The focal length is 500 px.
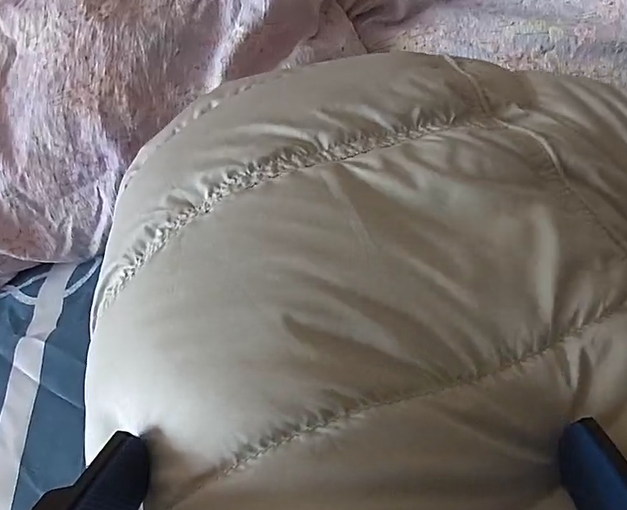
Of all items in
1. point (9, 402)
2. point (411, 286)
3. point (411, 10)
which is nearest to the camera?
point (411, 286)

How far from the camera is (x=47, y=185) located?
0.326 m

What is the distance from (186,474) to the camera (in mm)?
106

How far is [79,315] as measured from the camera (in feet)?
1.047

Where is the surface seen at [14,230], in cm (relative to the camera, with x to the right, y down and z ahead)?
(-23.2, -2.3, 33.7)

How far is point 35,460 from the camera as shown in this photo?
0.740 ft

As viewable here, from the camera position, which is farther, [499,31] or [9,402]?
[499,31]

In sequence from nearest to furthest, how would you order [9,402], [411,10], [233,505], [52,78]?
[233,505] → [9,402] → [52,78] → [411,10]

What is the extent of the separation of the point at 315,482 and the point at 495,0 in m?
0.380

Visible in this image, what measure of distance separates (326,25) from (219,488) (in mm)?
345

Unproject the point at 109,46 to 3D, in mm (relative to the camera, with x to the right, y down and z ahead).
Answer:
(-144, -146, 306)

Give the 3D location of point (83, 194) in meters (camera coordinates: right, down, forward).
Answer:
(-0.168, -0.045, 0.334)

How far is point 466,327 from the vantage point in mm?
118

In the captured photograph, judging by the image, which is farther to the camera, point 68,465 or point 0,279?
point 0,279

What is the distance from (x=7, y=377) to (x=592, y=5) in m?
0.509

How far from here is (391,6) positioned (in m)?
0.360

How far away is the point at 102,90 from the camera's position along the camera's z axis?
0.309 meters

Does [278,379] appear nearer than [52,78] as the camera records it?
Yes

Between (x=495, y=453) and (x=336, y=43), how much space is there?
311 millimetres

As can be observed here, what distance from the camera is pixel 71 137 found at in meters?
0.315

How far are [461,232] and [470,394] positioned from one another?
0.142ft

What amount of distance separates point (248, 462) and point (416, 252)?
66 millimetres

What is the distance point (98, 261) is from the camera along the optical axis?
14.60 inches
